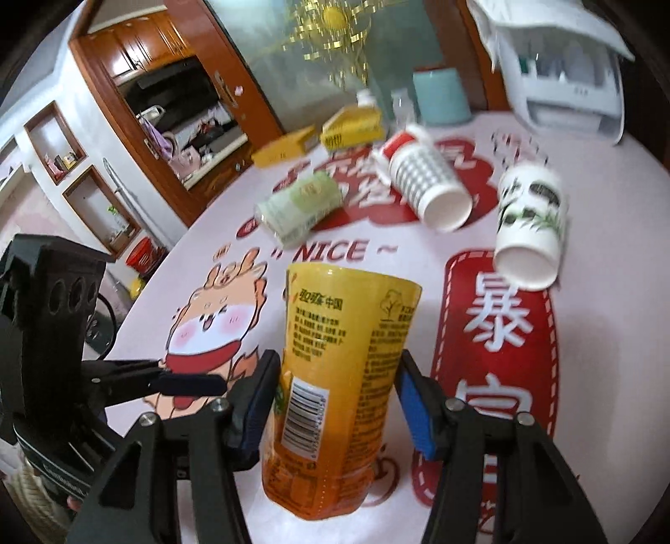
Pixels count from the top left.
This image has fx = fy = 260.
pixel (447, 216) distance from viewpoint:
223 millimeters
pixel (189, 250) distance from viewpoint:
489 millimeters
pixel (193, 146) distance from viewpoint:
1302 millimeters
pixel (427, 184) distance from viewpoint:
210 millimeters
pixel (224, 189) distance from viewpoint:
1434 millimeters
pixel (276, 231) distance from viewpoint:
287 millimeters
